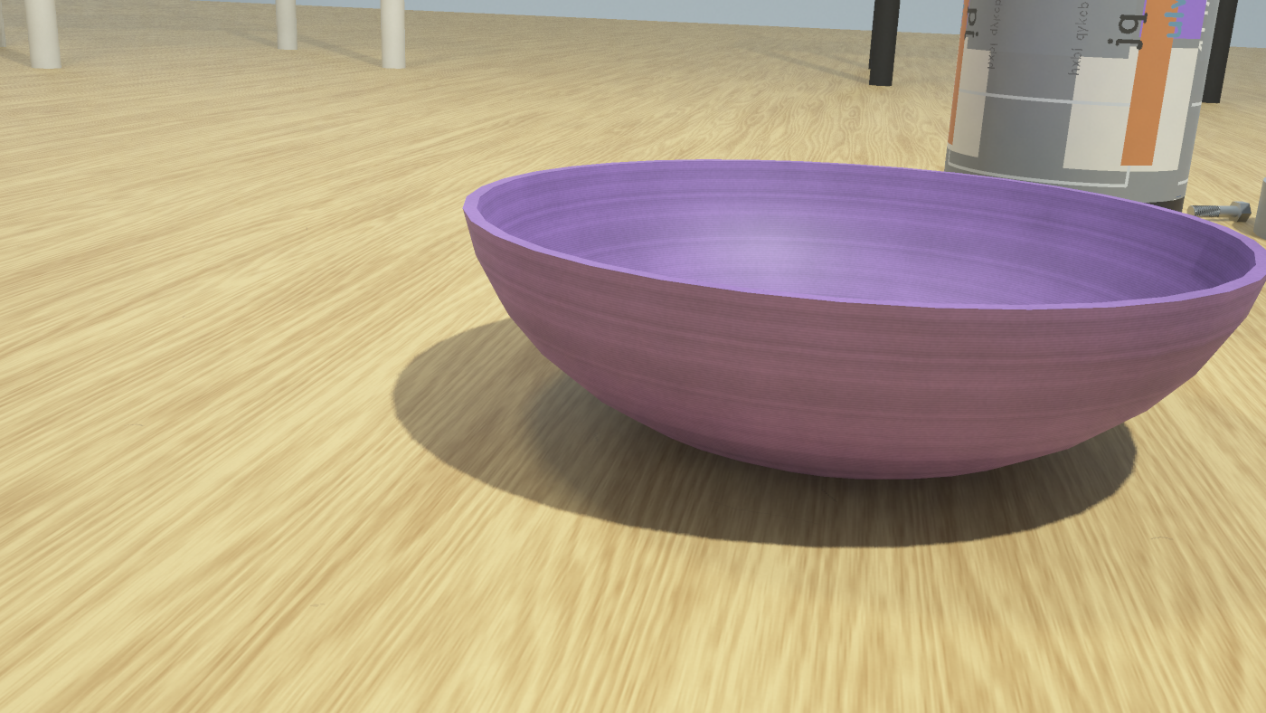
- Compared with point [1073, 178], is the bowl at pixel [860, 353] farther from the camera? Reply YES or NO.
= NO
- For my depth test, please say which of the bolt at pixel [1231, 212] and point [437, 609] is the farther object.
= bolt at pixel [1231, 212]
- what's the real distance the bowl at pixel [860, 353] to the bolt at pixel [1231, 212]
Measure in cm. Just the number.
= 46.6
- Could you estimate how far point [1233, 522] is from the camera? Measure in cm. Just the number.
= 23.3
